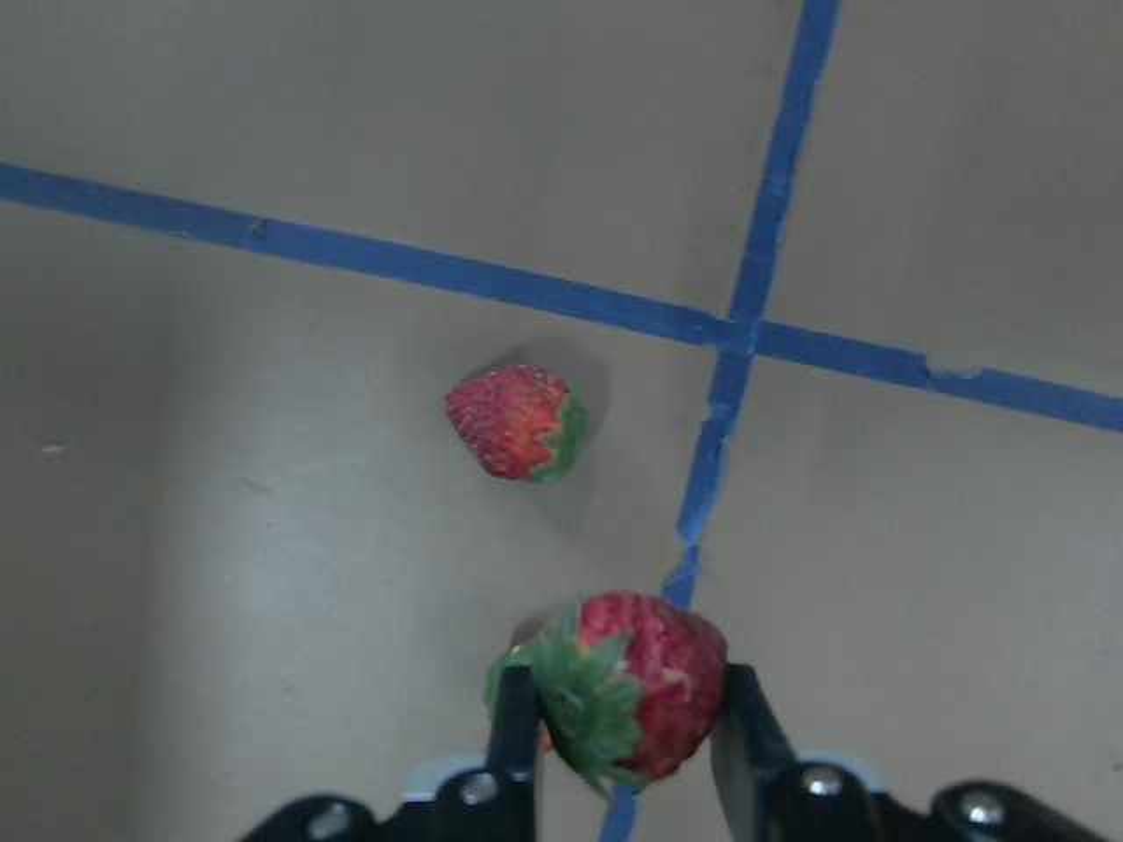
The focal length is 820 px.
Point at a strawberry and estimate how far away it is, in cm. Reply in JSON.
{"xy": [618, 688], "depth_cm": 13.3}
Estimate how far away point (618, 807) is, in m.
0.257
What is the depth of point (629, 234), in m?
0.227
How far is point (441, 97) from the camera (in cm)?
22.0
